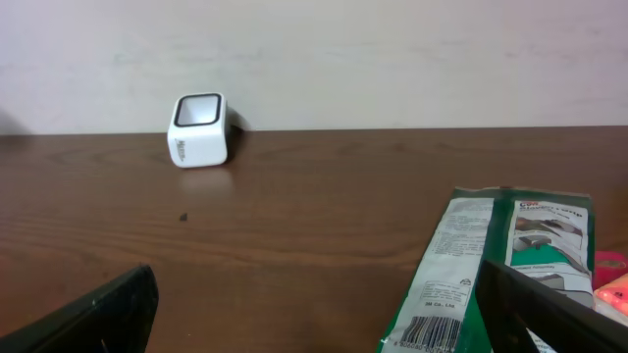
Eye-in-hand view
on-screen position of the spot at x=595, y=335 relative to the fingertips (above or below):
below
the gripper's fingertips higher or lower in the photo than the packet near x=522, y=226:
lower
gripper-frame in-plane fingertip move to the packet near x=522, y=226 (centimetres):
right by 19.3, down by 9.3
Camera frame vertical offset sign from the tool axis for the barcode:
down
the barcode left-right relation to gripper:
right
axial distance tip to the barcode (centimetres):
8.4
